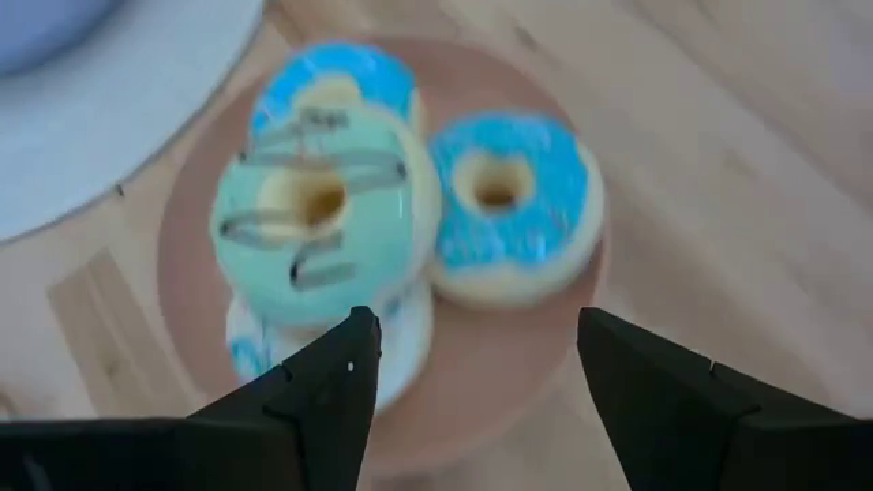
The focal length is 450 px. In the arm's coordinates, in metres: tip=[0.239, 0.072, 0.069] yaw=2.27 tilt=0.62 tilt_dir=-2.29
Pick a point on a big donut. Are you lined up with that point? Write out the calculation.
Big donut: pixel (516, 168)
Spot straight below the gripper: (484, 339)
Offset right in the image ≈ 0.014 m
Offset up in the image ≈ 0.063 m
Image right, in the arm's axes = (cos(yaw), sin(yaw)) = (cos(2.27), sin(2.27)) = (-0.644, 0.765)
Image up, in the arm's axes = (-sin(yaw), cos(yaw)) = (-0.765, -0.644)
Move = offset right × image right + offset up × image up = 0.014 × (-0.644, 0.765) + 0.063 × (-0.765, -0.644) = (-0.057, -0.030) m
New position = tip + move = (0.239, 0.072) + (-0.057, -0.030) = (0.182, 0.042) m
Distance to move = √((-0.057)² + (-0.030)²) = 0.064 m
Lined up (within 0.02 m)? 0.064 ≥ 0.02, so no
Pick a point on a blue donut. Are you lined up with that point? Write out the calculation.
Blue donut: pixel (383, 77)
Spot straight below the gripper: (484, 339)
Offset right in the image ≈ -0.041 m
Offset up in the image ≈ 0.111 m
Image right, in the arm's axes = (cos(yaw), sin(yaw)) = (cos(2.27), sin(2.27)) = (-0.644, 0.765)
Image up, in the arm's axes = (-sin(yaw), cos(yaw)) = (-0.765, -0.644)
Move = offset right × image right + offset up × image up = -0.041 × (-0.644, 0.765) + 0.111 × (-0.765, -0.644) = (-0.059, -0.103) m
New position = tip + move = (0.239, 0.072) + (-0.059, -0.103) = (0.180, -0.031) m
Distance to move = √((-0.059)² + (-0.103)²) = 0.119 m
Lined up (within 0.02 m)? 0.119 ≥ 0.02, so no
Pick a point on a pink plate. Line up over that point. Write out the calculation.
Pink plate: pixel (498, 353)
Spot straight below the gripper: (484, 339)
Offset right in the image ≈ 0.006 m
Offset up in the image ≈ -0.005 m
Image right, in the arm's axes = (cos(yaw), sin(yaw)) = (cos(2.27), sin(2.27)) = (-0.644, 0.765)
Image up, in the arm's axes = (-sin(yaw), cos(yaw)) = (-0.765, -0.644)
Move = offset right × image right + offset up × image up = 0.006 × (-0.644, 0.765) + (-0.005) × (-0.765, -0.644) = (0.000, 0.008) m
New position = tip + move = (0.239, 0.072) + (0.000, 0.008) = (0.239, 0.080) m
Distance to move = √(0.000² + 0.008²) = 0.008 m
Already lined up (within 0.02 m)? 0.008 < 0.02, so yes
